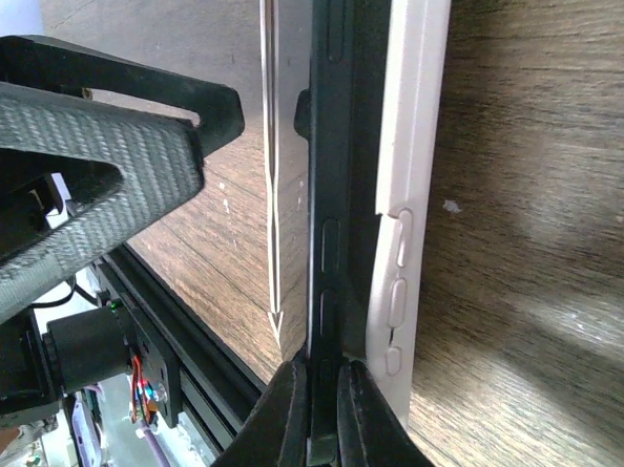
Q1. How much greater is the camera distance to the point at (136, 279) than to the point at (460, 142), in cm?
A1. 25.4

Q2. Let me know the depth of the point at (94, 366). I need it in cm.
A2. 33.4

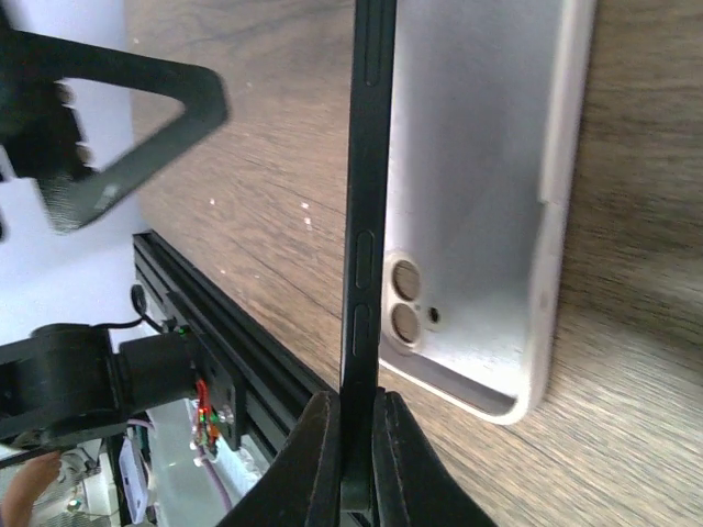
Q3. How much greater is the camera distance to the point at (437, 373) than to the point at (604, 68), in cm?
A3. 5.5

Q4. Let me know the depth of the point at (109, 191). I need it in cm.
A4. 14.3

